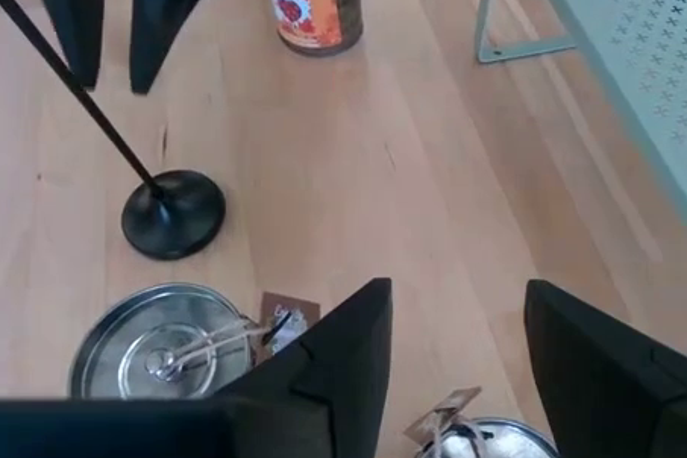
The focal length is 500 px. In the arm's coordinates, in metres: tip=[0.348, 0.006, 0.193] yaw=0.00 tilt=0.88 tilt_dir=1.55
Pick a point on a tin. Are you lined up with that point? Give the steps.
Tin: at (170, 345)
Where the gripper would land if lowered vertically: (425, 426)
Gap right in the image ≈ -0.119 m
Gap up in the image ≈ 0.022 m
Image right, in the arm's axes = (cos(yaw), sin(yaw)) = (cos(0.00), sin(0.00)) = (1.000, 0.000)
Image up, in the arm's axes = (-sin(yaw), cos(yaw)) = (0.000, 1.000)
Move = gap right · image right + gap up · image up = -0.119 · (1.000, 0.000) + 0.022 · (0.000, 1.000) = (-0.119, 0.022) m
Target = tip + move = (0.348, 0.006) + (-0.119, 0.022) = (0.229, 0.028) m
Distance to move = √((-0.119)² + 0.022²) = 0.121 m
Lined up (within 0.02 m)? 0.121 ≥ 0.02, so no
